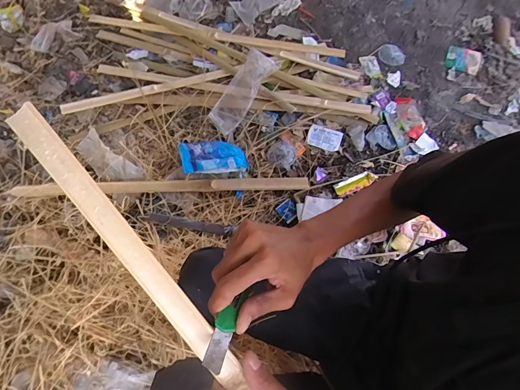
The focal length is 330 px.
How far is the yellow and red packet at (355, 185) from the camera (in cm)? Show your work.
Edges: (335, 192), (376, 175)
Actual size ≈ 13.4 cm
Apparent size = √((376 - 335)² + (192 - 175)²) = 44 px
Distance from the camera = focal length × actual size / apparent size = 330 × 13.4 / 44 = 100.5 cm
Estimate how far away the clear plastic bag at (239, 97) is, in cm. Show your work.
Edges: (266, 56), (218, 130)
Actual size ≈ 28.7 cm
Apparent size = √((266 - 218)² + (130 - 56)²) = 88 px
Distance from the camera = focal length × actual size / apparent size = 330 × 28.7 / 88 = 107.6 cm
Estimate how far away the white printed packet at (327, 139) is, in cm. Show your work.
Edges: (307, 133), (341, 143)
Actual size ≈ 11.2 cm
Apparent size = √((341 - 307)² + (143 - 133)²) = 35 px
Distance from the camera = focal length × actual size / apparent size = 330 × 11.2 / 35 = 105.6 cm
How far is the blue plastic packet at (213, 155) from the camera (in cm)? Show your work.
Edges: (181, 159), (245, 154)
Actual size ≈ 19.3 cm
Apparent size = √((245 - 181)² + (159 - 154)²) = 64 px
Distance from the camera = focal length × actual size / apparent size = 330 × 19.3 / 64 = 99.5 cm
